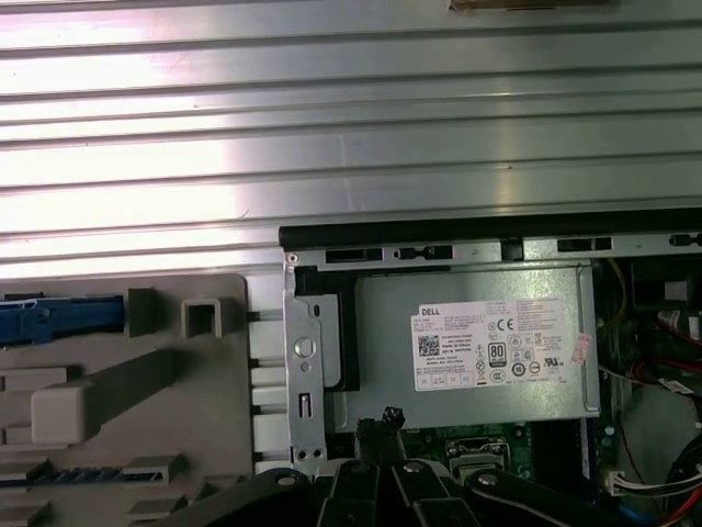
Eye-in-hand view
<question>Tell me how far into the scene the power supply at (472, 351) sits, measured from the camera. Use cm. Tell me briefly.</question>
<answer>21.6 cm.</answer>
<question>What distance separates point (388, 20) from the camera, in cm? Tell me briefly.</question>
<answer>Approximately 37.9 cm.</answer>
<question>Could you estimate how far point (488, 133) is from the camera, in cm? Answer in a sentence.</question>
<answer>That's 38.0 cm.</answer>
